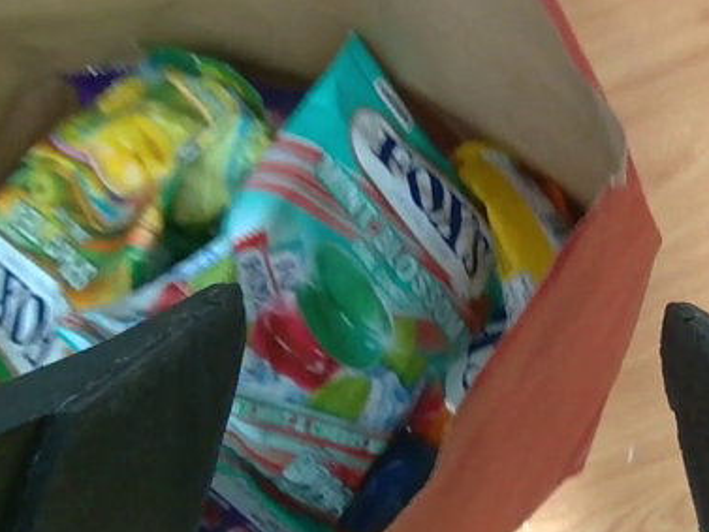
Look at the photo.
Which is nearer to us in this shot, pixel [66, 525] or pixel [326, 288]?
pixel [66, 525]
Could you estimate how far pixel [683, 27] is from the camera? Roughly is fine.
about 0.37 meters
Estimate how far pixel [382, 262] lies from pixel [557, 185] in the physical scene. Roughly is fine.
about 0.09 meters
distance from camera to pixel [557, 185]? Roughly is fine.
about 0.31 meters
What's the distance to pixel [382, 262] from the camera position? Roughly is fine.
about 0.28 meters
